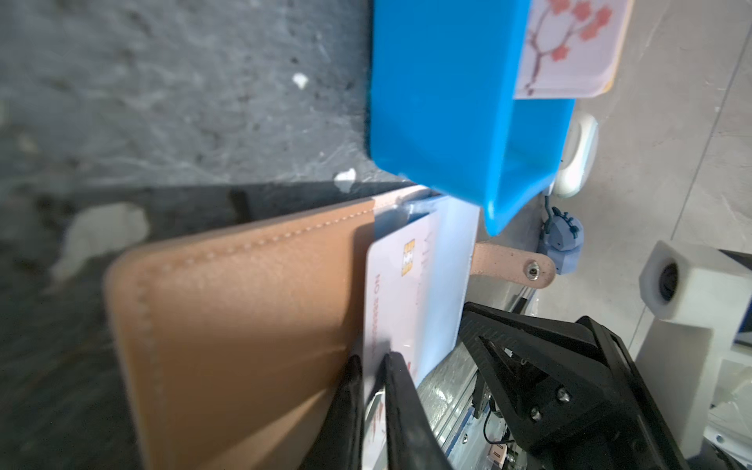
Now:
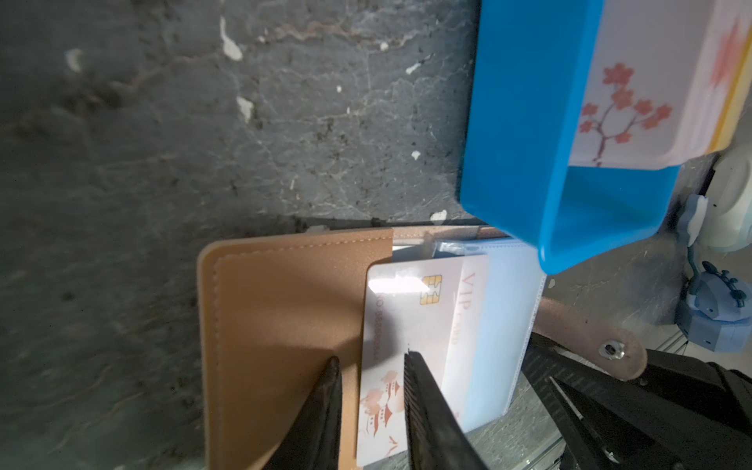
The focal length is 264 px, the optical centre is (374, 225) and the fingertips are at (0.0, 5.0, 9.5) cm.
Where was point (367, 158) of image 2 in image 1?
[207, 74]
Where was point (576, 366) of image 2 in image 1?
[499, 324]
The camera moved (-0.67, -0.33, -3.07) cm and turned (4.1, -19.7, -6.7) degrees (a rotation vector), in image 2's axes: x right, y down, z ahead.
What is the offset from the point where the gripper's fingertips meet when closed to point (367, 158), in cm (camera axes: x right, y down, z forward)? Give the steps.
Same point in image 1: (207, 74)
Lens distortion: small
Corrected for the turn = (207, 74) rotated by (-4.1, 19.7, 6.7) degrees = (332, 104)
Disparity in y = 104 - 158 = -54 px
Pixels from centre = 104 - 225 = -121 px
Depth = (focal length · move down - pixels from centre · move ahead) / disparity = (264 · (-0.33) - (-121) · (-3.07)) / (-54) = (-87.12 - 371.47) / (-54) = -458.59 / (-54) = 8.5 cm
Right of the camera ≈ -0.2 cm
Down from the camera ≈ -2.0 cm
Offset = (right, down, depth) - fingertips = (-0.2, -2.0, 8.5) - (0.0, 5.0, 9.5) = (-0.2, -7.0, -1.0) cm
Would closing now pinch that exact spot? no
